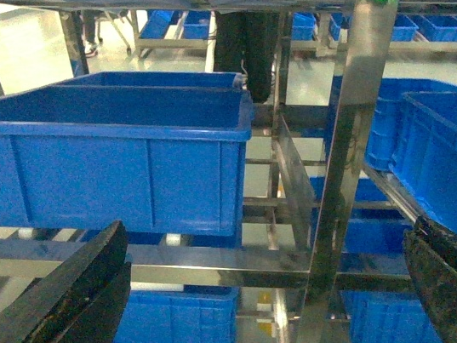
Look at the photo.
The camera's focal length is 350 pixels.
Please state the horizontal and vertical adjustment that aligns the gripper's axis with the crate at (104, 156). It's 19.4 cm to the left and 18.2 cm down in the gripper's frame.
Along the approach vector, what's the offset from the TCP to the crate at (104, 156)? Around 32.9 cm to go.
